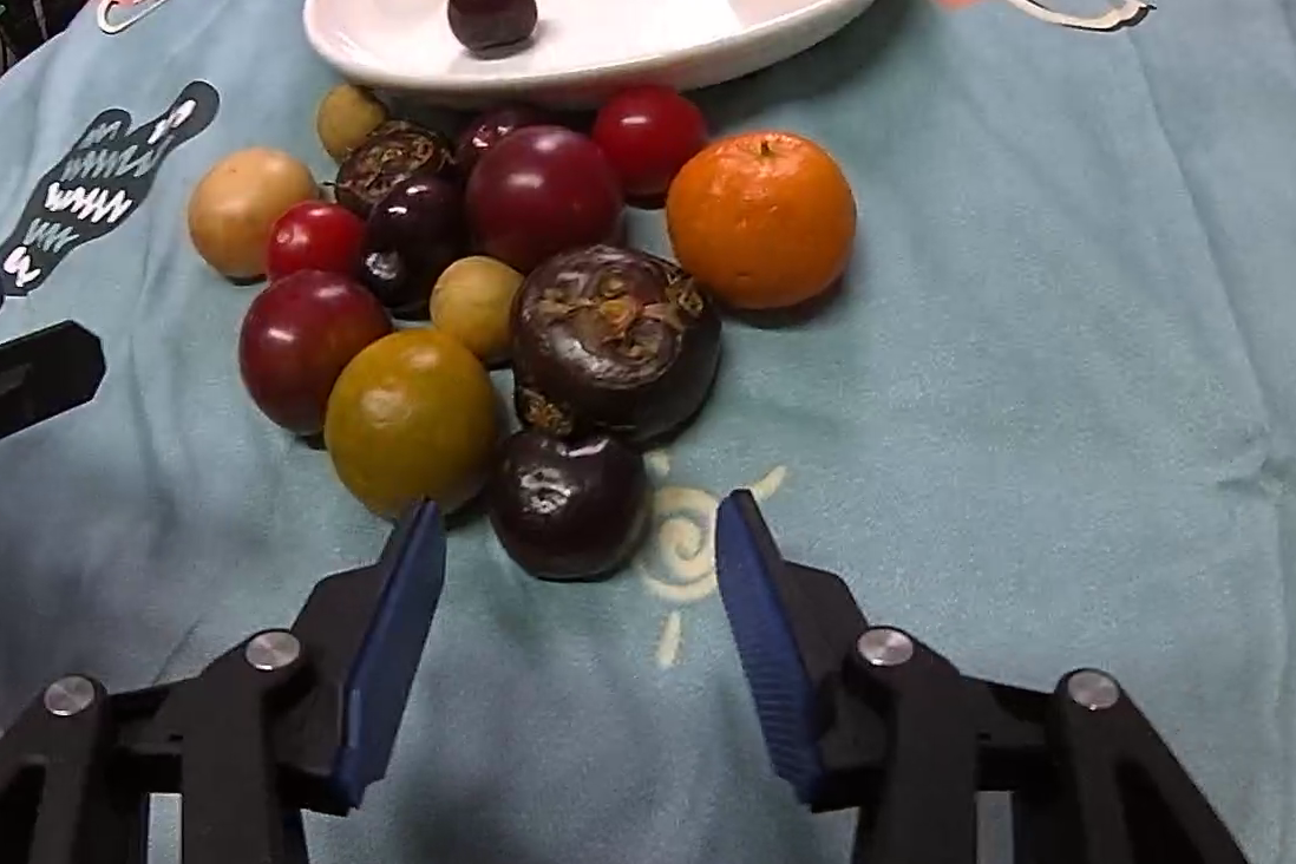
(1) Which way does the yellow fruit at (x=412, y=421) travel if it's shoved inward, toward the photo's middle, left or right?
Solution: right
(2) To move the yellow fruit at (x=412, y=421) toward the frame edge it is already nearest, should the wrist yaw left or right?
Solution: right
